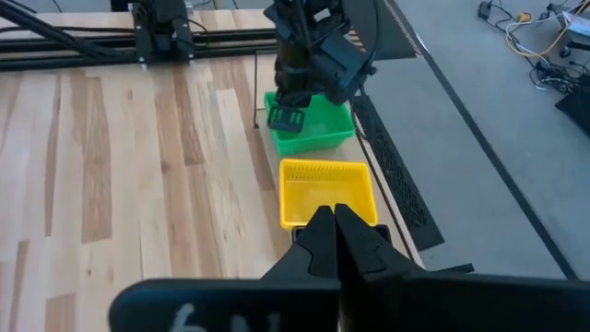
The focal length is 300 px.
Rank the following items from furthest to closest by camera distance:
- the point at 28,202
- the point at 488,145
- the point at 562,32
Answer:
the point at 562,32, the point at 488,145, the point at 28,202

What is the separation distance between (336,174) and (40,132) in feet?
1.896

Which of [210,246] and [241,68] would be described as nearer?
[210,246]

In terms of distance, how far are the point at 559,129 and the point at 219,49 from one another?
2.533m

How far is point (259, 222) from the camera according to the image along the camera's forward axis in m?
0.561

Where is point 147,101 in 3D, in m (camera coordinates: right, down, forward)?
(-0.332, -0.143, 0.646)

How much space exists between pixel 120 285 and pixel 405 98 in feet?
6.460

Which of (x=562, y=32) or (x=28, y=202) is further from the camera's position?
(x=562, y=32)

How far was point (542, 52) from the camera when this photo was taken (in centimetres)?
259.0

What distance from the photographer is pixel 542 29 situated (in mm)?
2761

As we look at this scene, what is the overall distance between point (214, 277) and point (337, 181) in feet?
0.904

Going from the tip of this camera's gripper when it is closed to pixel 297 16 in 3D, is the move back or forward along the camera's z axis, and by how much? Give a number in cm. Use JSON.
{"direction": "forward", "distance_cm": 23.6}

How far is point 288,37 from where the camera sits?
378 millimetres

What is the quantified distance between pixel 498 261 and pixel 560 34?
7.888 feet

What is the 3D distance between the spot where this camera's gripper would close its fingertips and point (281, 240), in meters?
0.461

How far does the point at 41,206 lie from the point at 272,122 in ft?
1.406

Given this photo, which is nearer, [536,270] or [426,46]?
[536,270]

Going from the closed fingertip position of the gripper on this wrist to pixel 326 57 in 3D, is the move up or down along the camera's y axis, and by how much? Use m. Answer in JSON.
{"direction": "up", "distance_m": 0.157}

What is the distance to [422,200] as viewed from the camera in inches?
38.16

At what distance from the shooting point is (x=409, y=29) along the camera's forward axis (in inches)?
95.01

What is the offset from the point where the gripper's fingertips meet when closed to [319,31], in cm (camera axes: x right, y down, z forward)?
(1.3, -18.4, 25.2)

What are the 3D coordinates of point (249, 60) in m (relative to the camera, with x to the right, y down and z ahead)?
(-0.129, -0.274, 0.759)

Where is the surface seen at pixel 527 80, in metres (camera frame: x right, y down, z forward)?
(1.852, -0.705, 2.385)

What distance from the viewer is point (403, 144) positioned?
5.975 ft

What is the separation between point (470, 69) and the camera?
7.621 ft

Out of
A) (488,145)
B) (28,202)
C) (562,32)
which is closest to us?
(28,202)

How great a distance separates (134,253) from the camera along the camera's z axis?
498 mm
